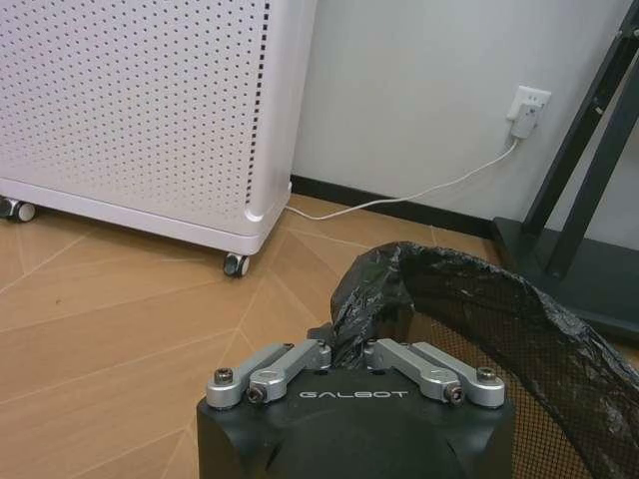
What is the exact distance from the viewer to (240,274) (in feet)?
2.634

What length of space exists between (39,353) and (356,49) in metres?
0.958

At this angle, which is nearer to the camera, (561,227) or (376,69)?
(376,69)

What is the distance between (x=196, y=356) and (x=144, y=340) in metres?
0.090

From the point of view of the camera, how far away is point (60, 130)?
28.37 inches

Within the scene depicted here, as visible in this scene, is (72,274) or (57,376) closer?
(57,376)

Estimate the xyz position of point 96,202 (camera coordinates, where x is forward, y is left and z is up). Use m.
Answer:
(0.780, 0.449, 0.086)

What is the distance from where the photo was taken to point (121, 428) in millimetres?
499

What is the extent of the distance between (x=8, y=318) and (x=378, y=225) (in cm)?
87.5

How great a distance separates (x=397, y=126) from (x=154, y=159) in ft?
2.203

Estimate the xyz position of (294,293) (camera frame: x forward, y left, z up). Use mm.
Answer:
(804, 55, -100)

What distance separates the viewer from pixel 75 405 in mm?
513

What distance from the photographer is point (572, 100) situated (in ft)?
3.287

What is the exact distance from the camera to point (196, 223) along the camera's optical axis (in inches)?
30.17

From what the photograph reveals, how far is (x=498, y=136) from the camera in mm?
1071

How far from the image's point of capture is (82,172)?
0.755 m

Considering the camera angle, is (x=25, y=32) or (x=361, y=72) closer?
(x=25, y=32)
